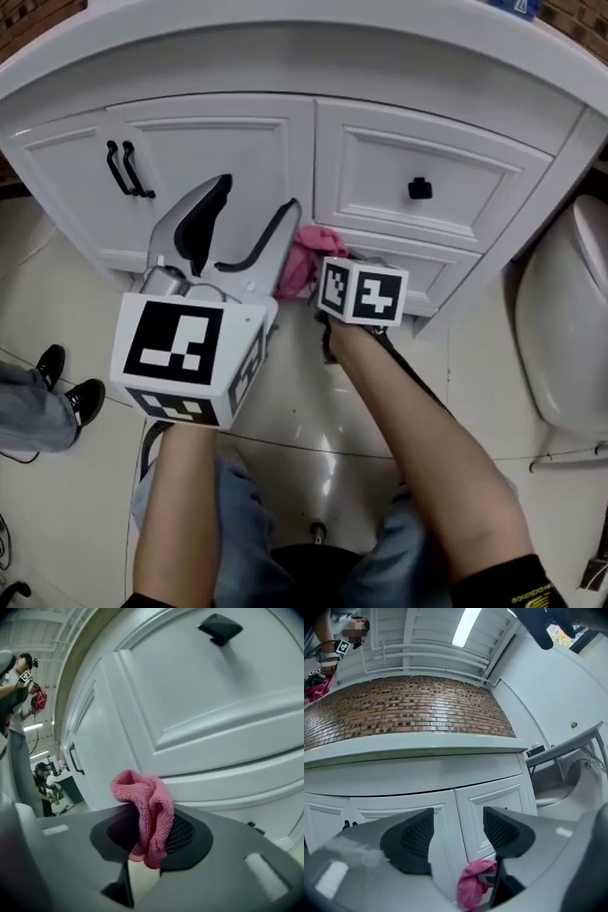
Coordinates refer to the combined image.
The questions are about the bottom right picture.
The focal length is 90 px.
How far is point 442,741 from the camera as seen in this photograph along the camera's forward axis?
8.62 inches

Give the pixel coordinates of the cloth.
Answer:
[474,885]

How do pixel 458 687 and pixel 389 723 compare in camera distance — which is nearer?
pixel 389 723

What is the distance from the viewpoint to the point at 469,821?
0.204 metres

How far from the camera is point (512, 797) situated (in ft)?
0.872

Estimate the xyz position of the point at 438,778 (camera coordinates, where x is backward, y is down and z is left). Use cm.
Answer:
(-22.1, 4.7, 4.6)

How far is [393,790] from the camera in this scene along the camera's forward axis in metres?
0.182

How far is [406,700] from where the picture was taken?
0.860 metres

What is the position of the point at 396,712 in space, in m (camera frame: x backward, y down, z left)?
(-0.777, -0.505, 0.625)

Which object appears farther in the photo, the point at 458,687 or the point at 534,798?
the point at 458,687

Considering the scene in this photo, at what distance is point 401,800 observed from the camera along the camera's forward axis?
0.181 metres

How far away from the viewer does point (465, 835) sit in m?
0.189

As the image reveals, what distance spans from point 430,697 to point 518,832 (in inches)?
50.26

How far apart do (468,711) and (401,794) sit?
113.6 centimetres

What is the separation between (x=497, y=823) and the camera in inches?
2.53

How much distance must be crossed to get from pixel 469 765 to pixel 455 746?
7.2cm

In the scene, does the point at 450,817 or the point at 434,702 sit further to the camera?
the point at 434,702

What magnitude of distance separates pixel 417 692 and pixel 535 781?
1.794m
